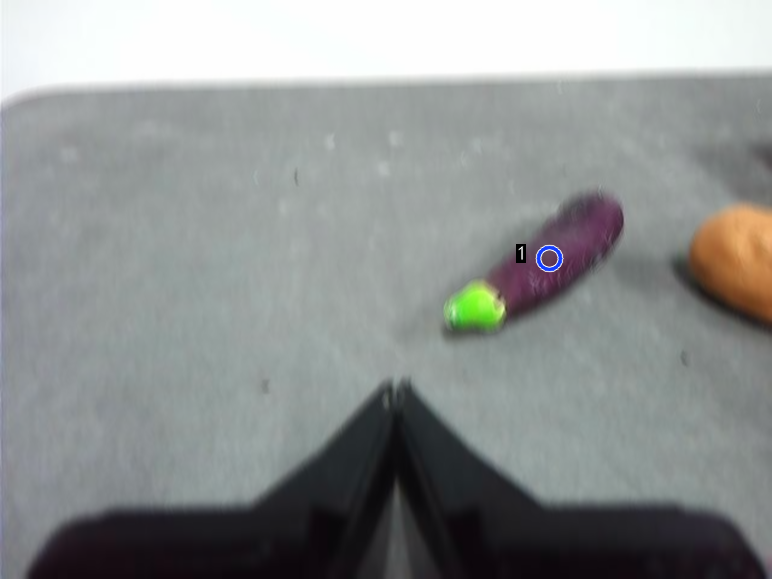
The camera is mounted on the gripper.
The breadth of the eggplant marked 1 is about 1.4 inches.
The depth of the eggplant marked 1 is 12.4 inches.
